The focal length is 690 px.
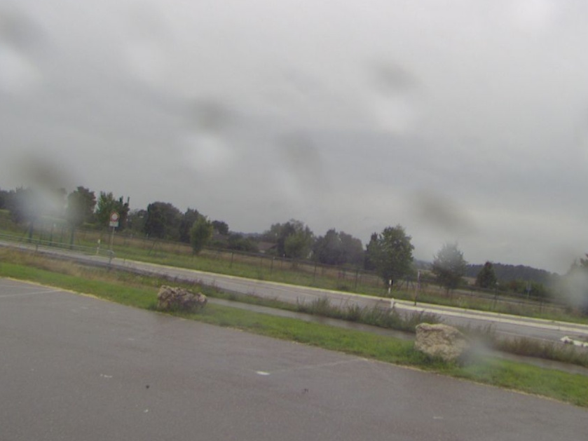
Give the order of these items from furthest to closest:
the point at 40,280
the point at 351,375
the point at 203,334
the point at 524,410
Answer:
the point at 40,280
the point at 203,334
the point at 351,375
the point at 524,410

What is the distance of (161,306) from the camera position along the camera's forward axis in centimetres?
1345

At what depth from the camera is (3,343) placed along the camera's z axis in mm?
8177

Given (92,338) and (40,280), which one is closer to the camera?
(92,338)

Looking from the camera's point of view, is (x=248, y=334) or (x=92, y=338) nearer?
(x=92, y=338)

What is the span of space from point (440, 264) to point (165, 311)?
224 feet

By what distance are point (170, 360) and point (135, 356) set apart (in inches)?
17.5

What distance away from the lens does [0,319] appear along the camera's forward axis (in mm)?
10054

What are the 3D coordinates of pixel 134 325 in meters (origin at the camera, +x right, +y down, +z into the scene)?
(-2.52, 1.61, 11.03)

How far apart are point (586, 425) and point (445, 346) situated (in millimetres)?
3327

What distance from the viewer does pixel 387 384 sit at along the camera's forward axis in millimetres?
8429

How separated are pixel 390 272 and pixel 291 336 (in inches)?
1441

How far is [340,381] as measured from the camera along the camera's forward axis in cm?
841

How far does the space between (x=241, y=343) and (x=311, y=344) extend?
1316 mm

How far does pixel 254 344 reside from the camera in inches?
411

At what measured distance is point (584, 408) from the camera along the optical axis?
840 centimetres

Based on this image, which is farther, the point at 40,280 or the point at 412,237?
the point at 412,237

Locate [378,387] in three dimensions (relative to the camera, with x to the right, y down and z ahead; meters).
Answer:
(1.03, 1.94, 8.24)

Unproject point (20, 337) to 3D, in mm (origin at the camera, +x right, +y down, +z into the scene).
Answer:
(-3411, 1417, 8747)

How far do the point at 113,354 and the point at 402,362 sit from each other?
14.7 feet

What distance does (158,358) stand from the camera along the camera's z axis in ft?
27.7

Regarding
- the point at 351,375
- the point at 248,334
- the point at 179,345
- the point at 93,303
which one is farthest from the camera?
the point at 93,303

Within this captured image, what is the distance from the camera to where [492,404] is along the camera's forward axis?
7976mm
